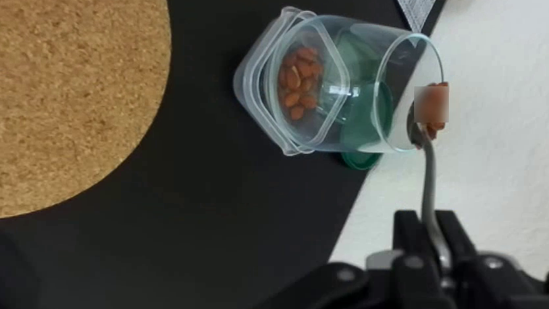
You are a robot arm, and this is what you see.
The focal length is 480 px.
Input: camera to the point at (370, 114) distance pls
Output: 33.6 cm
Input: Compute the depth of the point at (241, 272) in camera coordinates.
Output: 37.2 cm
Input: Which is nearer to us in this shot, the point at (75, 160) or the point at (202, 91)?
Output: The point at (75, 160)
